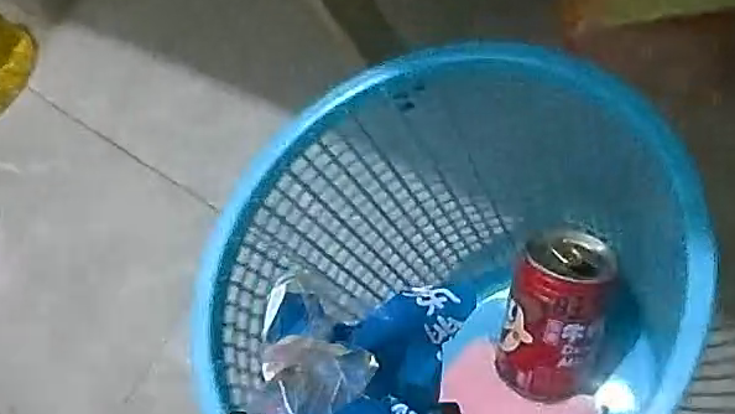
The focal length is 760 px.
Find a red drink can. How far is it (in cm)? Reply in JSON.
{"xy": [562, 284], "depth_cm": 41.1}
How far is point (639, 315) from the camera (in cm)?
45.4
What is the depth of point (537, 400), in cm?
45.7
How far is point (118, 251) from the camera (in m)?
0.755
